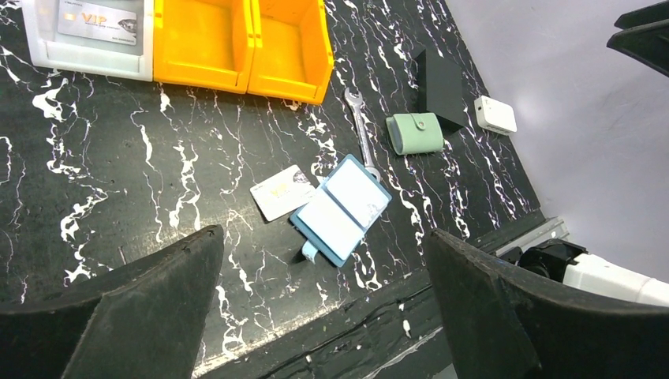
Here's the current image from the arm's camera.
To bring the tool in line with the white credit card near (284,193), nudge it left.
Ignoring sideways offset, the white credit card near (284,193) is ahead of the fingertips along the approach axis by twenty-three centimetres.
